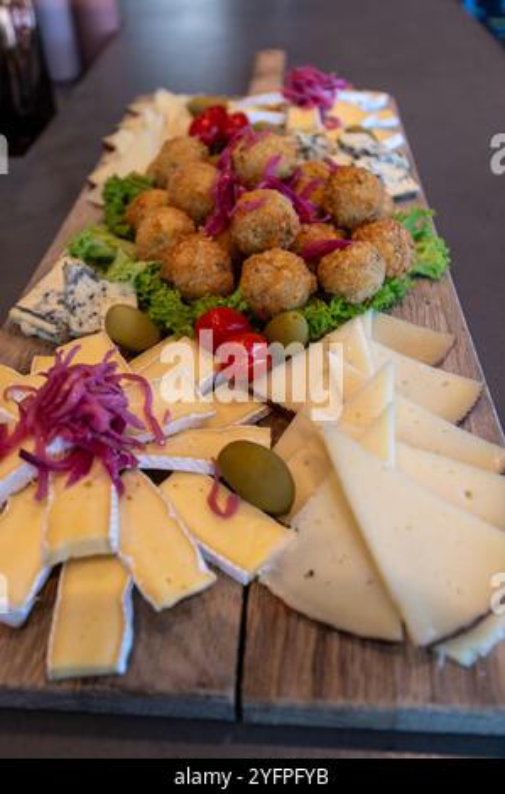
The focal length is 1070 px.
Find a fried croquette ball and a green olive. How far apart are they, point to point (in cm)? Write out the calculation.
Fried croquette ball: at (276, 282), depth ≈ 47.1 cm
Green olive: at (257, 477), depth ≈ 38.9 cm
Offset across the image ≈ 8.0 cm
Depth offset = 47.1 − 38.9 = 8.2 cm
Distance = √(offset across the image² + depth offset²) = √(8.0² + 8.2²) = 11.5 cm
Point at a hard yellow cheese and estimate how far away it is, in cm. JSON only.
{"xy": [157, 546], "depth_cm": 37.4}
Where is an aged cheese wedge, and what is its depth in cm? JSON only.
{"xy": [333, 570], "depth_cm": 36.9}
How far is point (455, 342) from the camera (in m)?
0.480
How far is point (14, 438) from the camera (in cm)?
39.8
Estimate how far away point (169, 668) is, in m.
0.358
